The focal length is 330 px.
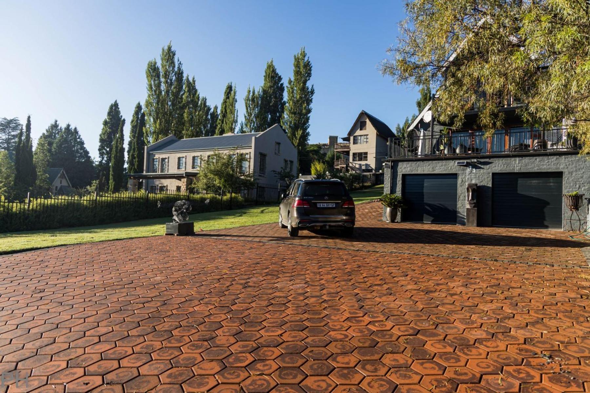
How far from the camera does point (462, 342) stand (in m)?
3.07

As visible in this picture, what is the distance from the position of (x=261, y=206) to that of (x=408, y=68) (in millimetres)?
18253

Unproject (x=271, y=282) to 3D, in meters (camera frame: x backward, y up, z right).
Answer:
(-5.18, -1.35, -0.37)

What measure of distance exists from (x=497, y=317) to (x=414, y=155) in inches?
549

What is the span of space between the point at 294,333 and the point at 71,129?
92.9m

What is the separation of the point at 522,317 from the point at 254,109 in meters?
48.4

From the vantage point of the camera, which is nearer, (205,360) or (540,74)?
(205,360)

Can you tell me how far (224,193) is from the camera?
2594cm

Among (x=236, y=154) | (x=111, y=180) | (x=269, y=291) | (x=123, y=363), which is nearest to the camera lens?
(x=123, y=363)

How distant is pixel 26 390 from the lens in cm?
226

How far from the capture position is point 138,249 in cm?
833

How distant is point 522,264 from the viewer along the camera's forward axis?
21.9 feet

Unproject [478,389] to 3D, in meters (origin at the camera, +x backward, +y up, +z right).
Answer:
(-2.31, -1.35, 1.28)

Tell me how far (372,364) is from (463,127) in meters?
20.6

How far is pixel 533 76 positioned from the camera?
25.2 ft

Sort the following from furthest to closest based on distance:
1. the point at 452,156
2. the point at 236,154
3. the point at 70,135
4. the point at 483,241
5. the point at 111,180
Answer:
1. the point at 70,135
2. the point at 111,180
3. the point at 236,154
4. the point at 452,156
5. the point at 483,241

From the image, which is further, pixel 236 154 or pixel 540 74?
pixel 236 154

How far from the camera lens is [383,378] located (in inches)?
95.8

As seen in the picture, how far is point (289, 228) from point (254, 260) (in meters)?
3.71

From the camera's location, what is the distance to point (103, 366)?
2.61 metres

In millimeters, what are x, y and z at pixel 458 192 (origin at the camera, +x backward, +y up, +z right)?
(-15602, 178, 7718)

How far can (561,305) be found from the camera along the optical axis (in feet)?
13.6

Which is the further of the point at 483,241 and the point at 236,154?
the point at 236,154
